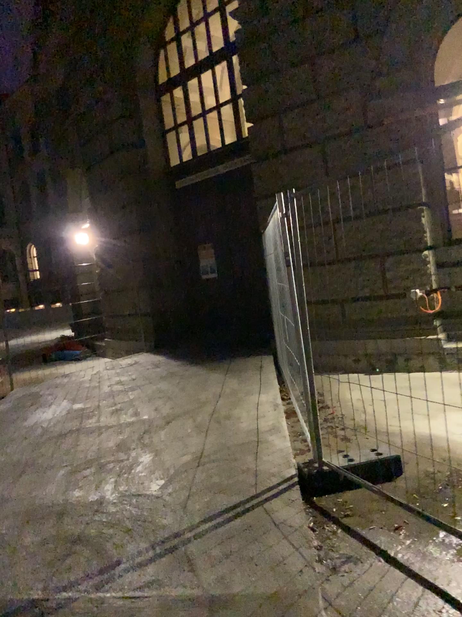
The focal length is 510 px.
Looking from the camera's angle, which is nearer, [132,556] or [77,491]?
[132,556]

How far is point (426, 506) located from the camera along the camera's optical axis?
269cm

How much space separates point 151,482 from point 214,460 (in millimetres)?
490

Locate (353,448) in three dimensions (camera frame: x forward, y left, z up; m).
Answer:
(3.62, -0.87, -1.03)

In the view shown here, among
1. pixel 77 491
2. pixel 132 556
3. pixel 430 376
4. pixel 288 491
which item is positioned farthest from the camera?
pixel 77 491

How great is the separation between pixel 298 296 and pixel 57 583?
215 cm

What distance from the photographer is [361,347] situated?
2.88 m

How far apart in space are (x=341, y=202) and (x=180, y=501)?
2.06 m

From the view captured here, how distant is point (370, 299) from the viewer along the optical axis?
9.00 feet

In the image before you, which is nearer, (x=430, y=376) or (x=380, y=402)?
(x=430, y=376)

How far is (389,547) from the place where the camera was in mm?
2578

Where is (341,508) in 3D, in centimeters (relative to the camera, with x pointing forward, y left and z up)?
(304, -66, -122)

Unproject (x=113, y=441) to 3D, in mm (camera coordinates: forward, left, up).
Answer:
(4438, 1010, -1202)

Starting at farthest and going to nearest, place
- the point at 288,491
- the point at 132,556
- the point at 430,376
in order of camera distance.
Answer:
the point at 288,491
the point at 132,556
the point at 430,376

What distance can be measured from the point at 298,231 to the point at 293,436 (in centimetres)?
164

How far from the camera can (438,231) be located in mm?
2203

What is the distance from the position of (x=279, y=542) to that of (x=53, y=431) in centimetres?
302

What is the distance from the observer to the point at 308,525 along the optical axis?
2.84 meters

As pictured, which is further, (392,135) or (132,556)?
(132,556)

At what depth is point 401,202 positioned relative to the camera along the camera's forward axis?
2428 millimetres

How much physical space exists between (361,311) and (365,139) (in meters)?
0.91

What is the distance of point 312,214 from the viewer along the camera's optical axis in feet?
10.5

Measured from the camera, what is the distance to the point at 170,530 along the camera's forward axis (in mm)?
2885
